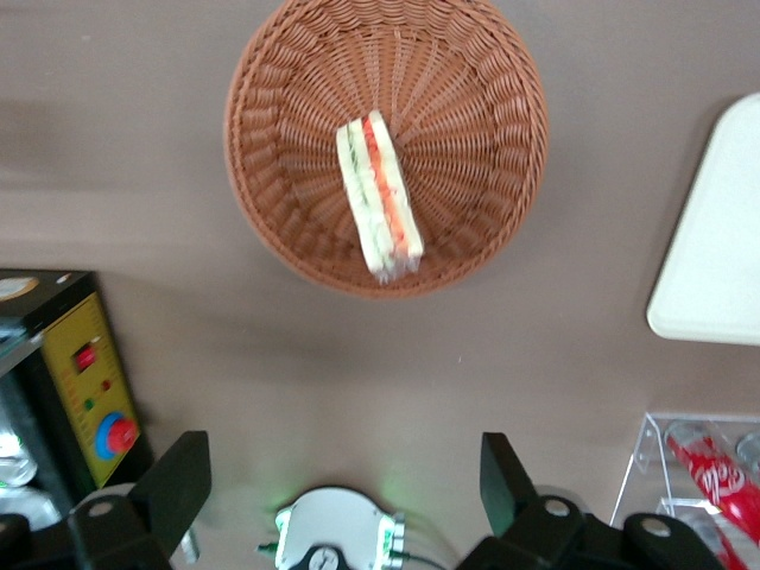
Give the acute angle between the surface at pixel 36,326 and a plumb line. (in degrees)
0
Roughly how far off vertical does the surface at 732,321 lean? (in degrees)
89
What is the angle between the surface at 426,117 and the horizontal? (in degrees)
4
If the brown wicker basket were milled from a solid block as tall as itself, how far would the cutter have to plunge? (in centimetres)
4.4
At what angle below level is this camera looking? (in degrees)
63
